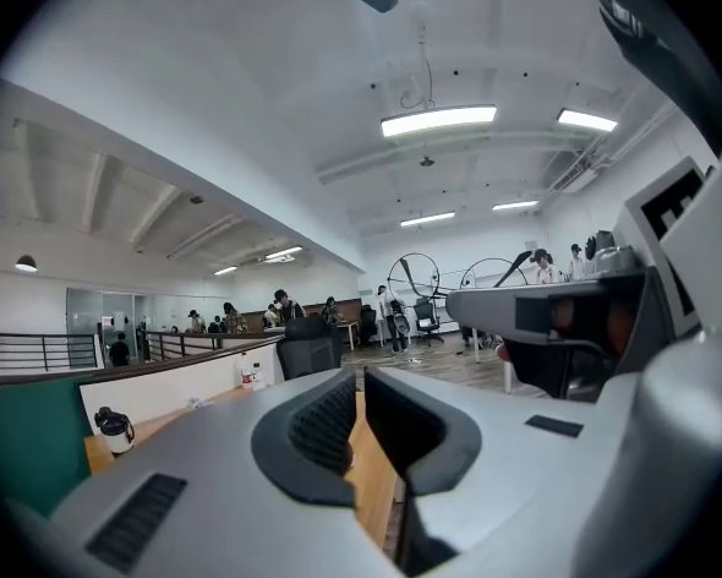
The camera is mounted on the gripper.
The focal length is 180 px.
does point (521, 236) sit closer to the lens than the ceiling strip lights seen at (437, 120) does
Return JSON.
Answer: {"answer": false}
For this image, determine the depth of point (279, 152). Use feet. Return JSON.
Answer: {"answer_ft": 5.6}
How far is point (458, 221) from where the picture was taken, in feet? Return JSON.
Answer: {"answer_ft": 14.3}
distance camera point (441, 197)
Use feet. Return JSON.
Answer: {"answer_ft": 12.2}
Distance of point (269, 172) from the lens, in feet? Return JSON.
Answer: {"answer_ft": 5.2}
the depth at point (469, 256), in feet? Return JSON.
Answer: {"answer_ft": 14.1}
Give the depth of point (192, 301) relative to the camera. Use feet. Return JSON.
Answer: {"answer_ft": 12.4}
